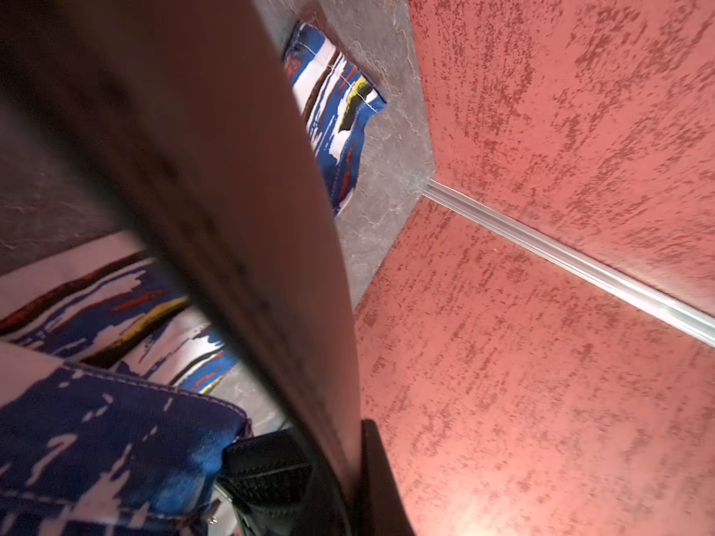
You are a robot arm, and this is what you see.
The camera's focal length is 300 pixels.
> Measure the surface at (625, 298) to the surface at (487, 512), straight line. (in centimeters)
about 49.6 centimeters
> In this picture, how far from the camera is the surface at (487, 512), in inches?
about 24.9 inches
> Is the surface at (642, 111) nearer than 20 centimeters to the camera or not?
no
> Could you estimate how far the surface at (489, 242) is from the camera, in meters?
about 0.704 meters
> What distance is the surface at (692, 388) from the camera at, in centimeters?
about 56.9 centimeters
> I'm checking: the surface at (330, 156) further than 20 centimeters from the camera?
yes
